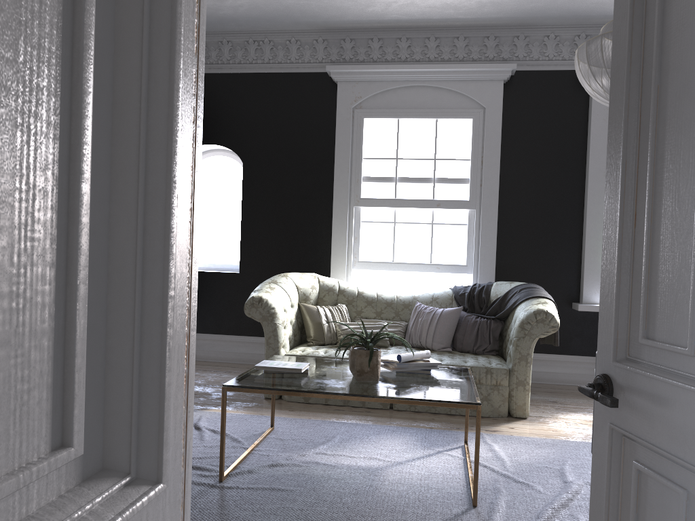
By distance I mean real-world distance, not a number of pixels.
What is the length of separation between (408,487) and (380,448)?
70 cm

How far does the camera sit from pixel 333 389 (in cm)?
342

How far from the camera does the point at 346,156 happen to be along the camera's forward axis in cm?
685

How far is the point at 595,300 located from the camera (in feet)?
21.2

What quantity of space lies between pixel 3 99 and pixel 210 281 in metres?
6.93

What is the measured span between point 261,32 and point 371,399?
205 inches

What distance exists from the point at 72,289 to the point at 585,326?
6736mm

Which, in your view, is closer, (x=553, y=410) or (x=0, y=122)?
(x=0, y=122)

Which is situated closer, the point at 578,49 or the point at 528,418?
the point at 578,49

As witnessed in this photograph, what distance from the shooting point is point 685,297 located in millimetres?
1353

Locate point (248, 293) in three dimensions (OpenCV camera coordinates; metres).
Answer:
(-1.18, 0.25, 7.20)

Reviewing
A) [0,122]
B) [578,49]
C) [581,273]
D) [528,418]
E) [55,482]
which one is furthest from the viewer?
[581,273]

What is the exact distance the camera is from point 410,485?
3498 mm

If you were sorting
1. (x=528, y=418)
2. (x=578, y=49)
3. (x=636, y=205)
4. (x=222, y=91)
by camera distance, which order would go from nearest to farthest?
(x=636, y=205) < (x=578, y=49) < (x=528, y=418) < (x=222, y=91)

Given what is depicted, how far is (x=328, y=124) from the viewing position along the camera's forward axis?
7.01 meters

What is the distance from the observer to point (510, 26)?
6565 mm

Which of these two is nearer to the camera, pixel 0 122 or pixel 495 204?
pixel 0 122

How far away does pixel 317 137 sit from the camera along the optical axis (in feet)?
23.1

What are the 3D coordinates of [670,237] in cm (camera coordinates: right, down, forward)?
(76, -8, 141)

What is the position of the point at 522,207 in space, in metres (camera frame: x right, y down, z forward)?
(1.95, -0.72, 6.70)

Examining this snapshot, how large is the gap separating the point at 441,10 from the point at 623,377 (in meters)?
5.56

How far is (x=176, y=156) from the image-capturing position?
2.23ft

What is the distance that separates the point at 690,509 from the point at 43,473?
1.33 m
